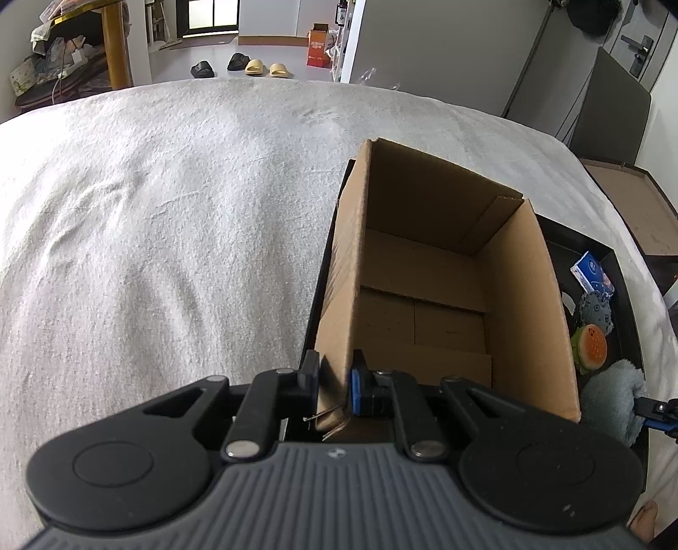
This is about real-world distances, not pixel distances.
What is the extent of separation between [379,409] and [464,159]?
442 mm

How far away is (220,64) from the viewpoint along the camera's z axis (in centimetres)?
156.6

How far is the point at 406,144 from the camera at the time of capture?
42.2 cm

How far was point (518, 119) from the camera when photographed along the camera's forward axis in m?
1.263

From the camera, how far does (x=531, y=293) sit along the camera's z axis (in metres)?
0.184

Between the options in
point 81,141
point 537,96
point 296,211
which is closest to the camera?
point 296,211

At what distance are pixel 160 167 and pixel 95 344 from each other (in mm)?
232

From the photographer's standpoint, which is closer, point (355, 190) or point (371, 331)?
point (355, 190)

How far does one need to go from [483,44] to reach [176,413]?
1658 millimetres

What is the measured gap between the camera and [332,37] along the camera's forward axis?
1458 millimetres

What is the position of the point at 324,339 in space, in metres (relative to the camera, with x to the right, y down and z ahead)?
(-0.005, 0.028, 0.151)

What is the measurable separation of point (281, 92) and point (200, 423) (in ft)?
1.799

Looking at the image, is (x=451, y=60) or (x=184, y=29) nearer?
(x=451, y=60)

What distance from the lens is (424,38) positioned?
104.1cm

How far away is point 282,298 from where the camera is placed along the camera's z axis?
24.2cm

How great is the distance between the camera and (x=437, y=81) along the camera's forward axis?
1.220m

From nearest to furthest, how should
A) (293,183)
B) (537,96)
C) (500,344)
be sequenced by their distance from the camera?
(500,344) < (293,183) < (537,96)

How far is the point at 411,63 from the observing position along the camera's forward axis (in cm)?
115.0

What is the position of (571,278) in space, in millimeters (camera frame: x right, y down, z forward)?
(287, -4, 305)

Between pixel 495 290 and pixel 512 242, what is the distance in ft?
0.134

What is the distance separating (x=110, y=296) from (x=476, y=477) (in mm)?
281

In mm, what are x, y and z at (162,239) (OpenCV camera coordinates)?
(-162, -40, 262)
